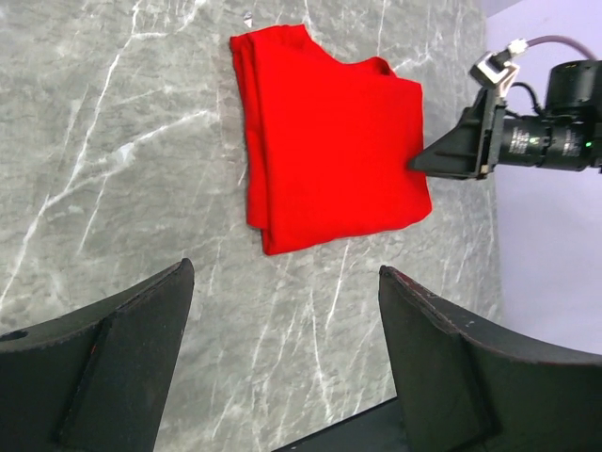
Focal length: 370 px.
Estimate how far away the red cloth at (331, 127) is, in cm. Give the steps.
Physical size ≈ 21.2 cm
Opposite edges: (324, 51), (342, 236)
Size in pixels = √((342 - 324)² + (236 - 51)²) = 186 px
Depth = focal length · physical size / size in pixels = 370 · 21.2 / 186 = 42.2 cm
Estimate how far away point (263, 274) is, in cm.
35.3
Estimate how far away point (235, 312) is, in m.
0.329
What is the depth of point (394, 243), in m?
0.497
